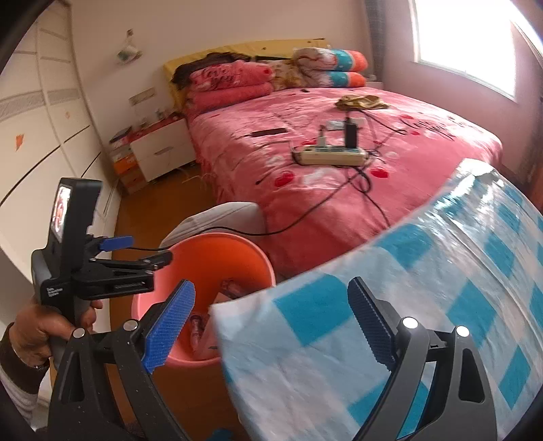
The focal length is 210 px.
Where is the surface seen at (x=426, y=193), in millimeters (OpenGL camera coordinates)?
(344, 71, -374)

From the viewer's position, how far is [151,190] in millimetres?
1558

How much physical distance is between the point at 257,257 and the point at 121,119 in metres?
2.08

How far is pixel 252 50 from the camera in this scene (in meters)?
1.54

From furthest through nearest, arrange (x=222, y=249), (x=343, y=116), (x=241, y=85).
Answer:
(x=241, y=85), (x=343, y=116), (x=222, y=249)

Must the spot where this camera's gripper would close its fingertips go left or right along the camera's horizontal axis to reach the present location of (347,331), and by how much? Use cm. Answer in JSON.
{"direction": "right", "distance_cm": 5.3}

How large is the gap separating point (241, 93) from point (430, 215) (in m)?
1.57

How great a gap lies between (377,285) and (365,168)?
39.8cm

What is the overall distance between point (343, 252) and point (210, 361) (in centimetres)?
24.6

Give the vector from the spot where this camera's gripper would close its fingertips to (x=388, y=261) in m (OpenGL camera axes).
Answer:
(0.102, 0.004, -0.036)

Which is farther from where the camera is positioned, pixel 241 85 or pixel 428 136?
pixel 241 85

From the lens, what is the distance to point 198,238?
1.085 feet

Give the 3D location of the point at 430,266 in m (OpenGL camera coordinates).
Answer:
(0.147, -0.039, -0.153)

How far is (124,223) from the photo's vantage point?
1.30 metres

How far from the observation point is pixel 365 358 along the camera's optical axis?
4.51 inches

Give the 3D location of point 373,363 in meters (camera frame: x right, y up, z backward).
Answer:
(0.071, -0.097, -0.111)

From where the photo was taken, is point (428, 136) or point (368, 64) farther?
point (368, 64)

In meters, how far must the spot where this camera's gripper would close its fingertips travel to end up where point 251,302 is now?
0.06

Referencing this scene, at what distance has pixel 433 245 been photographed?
167 mm

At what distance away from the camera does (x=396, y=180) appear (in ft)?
1.37

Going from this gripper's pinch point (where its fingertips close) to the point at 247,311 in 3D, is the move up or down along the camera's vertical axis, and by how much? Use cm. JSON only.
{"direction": "down", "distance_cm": 3.5}

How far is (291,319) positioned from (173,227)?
1.20m

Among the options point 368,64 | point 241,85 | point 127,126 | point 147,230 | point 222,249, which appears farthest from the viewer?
point 368,64

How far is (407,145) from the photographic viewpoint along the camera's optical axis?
549 millimetres

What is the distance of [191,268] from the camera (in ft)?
1.18

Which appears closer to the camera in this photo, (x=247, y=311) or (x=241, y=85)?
(x=247, y=311)

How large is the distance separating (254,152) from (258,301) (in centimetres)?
54.4
